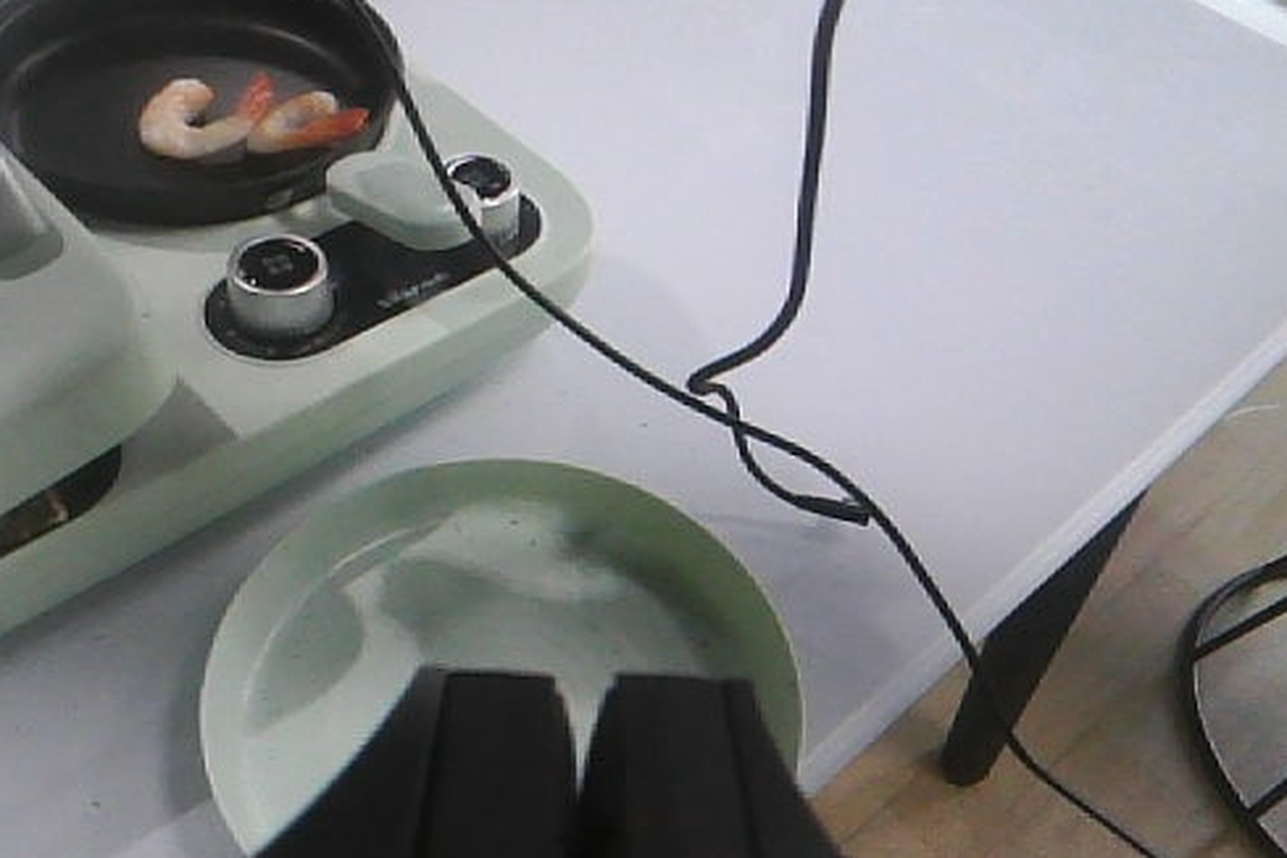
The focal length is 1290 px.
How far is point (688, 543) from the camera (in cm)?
44.7
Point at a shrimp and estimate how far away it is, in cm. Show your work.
Position in the image: (172, 130)
Edges: (138, 124), (266, 112)
Size in pixels = √((266 - 138)² + (124 - 112)²) = 129 px
True size ≈ 4.8 cm
Depth = focal length · true size / size in pixels = 1290 · 4.8 / 129 = 48.0 cm
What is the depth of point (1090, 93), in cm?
69.5
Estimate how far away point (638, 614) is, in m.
0.441
